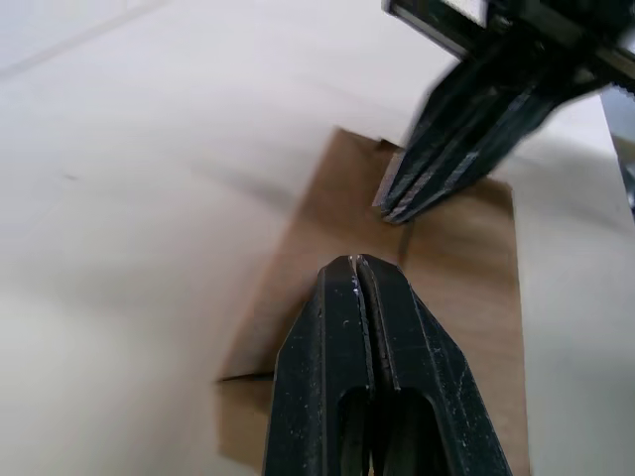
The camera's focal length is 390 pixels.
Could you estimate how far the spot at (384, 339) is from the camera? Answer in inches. 2.5in.
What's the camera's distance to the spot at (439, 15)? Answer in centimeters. 14.2cm.
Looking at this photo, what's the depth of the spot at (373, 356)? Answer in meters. 0.063m.
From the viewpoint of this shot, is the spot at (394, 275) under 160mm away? Yes.
